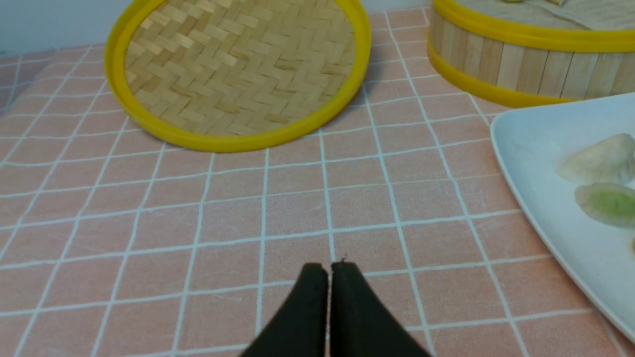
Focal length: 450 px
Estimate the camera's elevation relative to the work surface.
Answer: 23.4 cm
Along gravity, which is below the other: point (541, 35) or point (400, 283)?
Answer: point (400, 283)
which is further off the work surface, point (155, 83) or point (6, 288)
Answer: point (155, 83)
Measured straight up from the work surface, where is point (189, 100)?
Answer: 1.7 cm
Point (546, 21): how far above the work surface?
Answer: 2.8 cm
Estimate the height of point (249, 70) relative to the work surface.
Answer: 1.9 cm
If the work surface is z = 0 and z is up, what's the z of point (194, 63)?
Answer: 2.8 cm
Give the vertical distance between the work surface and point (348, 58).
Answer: 2.6 cm
